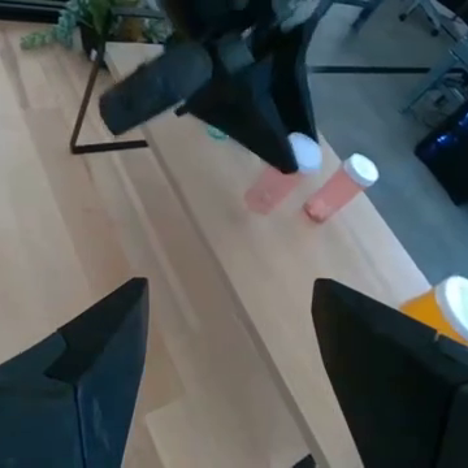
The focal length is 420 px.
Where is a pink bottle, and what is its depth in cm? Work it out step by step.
Pixel: (352, 177)
Edges: (306, 214), (370, 162)
Span in the image = sqrt((370 - 306)**2 + (214 - 162)**2) = 82 px
Physical span ~ 6.5 cm
Distance from the camera = focal length * physical span / span in the image = 420 * 6.5 / 82 = 33.3 cm
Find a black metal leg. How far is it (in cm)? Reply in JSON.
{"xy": [76, 150], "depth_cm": 48.9}
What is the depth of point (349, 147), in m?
2.51
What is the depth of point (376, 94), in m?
3.06
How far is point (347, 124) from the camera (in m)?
2.65
